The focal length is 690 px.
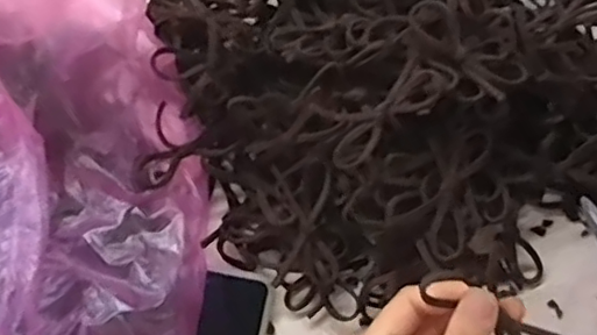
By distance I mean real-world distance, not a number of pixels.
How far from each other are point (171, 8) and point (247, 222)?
0.132 metres

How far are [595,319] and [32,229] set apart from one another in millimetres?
307

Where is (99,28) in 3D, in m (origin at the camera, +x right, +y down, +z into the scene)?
(-0.105, -0.074, 0.387)

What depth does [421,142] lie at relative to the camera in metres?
0.381

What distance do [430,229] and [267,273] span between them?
103mm

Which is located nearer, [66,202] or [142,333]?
[142,333]

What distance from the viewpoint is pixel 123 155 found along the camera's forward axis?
0.403 m

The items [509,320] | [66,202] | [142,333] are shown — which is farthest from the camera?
[66,202]

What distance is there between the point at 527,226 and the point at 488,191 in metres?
0.047

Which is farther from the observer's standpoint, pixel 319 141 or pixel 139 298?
pixel 319 141

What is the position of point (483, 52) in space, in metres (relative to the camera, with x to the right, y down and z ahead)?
(0.101, -0.062, 0.370)

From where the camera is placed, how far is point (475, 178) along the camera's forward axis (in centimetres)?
38.1

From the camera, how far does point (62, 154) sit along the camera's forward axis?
1.317ft

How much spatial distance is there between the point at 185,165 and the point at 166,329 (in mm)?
110

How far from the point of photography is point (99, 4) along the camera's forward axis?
380 millimetres

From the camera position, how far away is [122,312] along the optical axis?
346 mm

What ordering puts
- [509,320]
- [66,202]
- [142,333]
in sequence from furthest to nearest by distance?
[66,202] > [142,333] > [509,320]

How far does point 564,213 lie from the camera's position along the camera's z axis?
0.405 m

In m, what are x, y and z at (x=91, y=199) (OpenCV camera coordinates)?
(-0.110, 0.017, 0.387)

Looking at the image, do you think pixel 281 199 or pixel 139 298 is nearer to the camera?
pixel 139 298

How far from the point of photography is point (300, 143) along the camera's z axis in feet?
1.288

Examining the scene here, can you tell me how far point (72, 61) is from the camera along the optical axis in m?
0.393

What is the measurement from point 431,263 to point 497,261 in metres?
0.055
